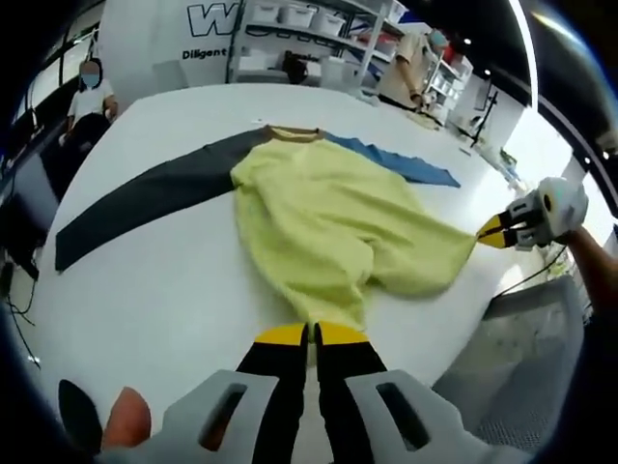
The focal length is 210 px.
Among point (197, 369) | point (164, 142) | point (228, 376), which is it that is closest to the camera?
point (228, 376)

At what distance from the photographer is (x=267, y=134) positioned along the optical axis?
1.229ft

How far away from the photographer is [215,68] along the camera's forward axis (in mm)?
1586

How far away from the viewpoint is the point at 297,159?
1.078 ft

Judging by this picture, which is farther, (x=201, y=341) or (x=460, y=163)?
(x=460, y=163)

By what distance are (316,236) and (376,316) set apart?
0.10 m

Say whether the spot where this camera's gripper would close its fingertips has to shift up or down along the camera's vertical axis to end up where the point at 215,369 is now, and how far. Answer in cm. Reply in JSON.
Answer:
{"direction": "down", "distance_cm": 6.1}

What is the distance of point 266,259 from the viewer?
195 millimetres

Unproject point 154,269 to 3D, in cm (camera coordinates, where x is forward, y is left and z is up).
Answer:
(16.0, 16.1, -3.8)

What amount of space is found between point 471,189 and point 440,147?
0.36 m

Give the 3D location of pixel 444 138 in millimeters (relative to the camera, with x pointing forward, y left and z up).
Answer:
(1017, -836, 596)

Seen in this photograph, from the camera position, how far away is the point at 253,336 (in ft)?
0.50

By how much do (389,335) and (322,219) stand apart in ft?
0.49

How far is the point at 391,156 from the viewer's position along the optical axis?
1.541 ft

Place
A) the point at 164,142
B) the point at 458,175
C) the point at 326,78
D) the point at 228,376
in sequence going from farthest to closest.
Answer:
the point at 326,78 > the point at 458,175 > the point at 164,142 > the point at 228,376

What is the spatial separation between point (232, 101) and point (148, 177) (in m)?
0.46

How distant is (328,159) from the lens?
358mm

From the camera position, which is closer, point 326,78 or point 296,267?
point 296,267

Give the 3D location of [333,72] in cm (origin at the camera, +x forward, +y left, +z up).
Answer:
(174.4, -21.6, 175.4)

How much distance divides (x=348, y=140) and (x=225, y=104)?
0.39 m

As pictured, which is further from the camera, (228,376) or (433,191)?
(433,191)

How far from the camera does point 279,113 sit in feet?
1.64

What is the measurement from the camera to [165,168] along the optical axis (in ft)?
0.80

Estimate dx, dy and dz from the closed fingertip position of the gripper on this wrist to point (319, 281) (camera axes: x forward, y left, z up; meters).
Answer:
(0.035, -0.007, 0.011)

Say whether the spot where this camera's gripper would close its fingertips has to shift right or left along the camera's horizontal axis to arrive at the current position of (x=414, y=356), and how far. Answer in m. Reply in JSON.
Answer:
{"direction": "right", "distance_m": 0.108}

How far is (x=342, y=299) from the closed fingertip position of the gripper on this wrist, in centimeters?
3.9

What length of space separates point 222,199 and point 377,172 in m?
0.28
